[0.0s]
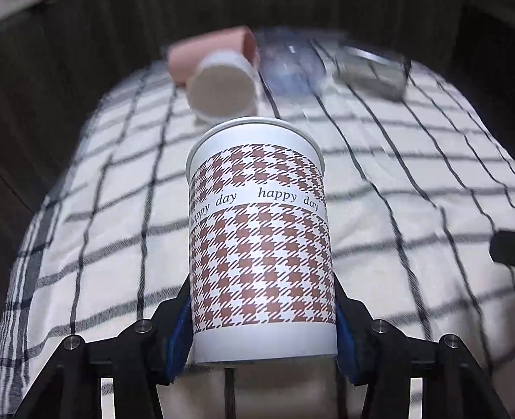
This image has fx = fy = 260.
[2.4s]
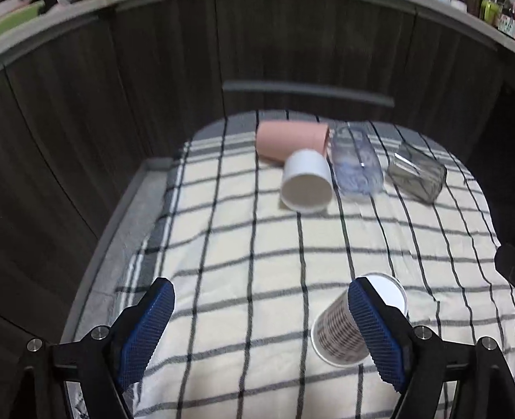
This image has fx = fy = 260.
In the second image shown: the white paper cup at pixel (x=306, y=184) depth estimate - 31.7 centimeters
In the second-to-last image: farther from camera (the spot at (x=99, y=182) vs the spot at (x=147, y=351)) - the spot at (x=99, y=182)
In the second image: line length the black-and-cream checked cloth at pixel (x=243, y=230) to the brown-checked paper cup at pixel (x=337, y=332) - 18.2 centimeters
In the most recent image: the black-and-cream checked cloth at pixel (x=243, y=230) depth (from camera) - 33.1 centimeters
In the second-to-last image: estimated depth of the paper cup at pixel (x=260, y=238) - 8.3 centimeters
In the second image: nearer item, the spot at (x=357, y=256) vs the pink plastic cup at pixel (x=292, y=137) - the spot at (x=357, y=256)
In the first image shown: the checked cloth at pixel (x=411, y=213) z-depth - 17.6 centimeters
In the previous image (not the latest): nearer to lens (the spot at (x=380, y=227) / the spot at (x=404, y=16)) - the spot at (x=380, y=227)
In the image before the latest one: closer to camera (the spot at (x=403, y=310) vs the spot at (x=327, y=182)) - the spot at (x=403, y=310)
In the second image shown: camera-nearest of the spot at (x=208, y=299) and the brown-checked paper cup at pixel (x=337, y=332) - the brown-checked paper cup at pixel (x=337, y=332)
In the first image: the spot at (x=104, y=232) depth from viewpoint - 18.3 centimeters
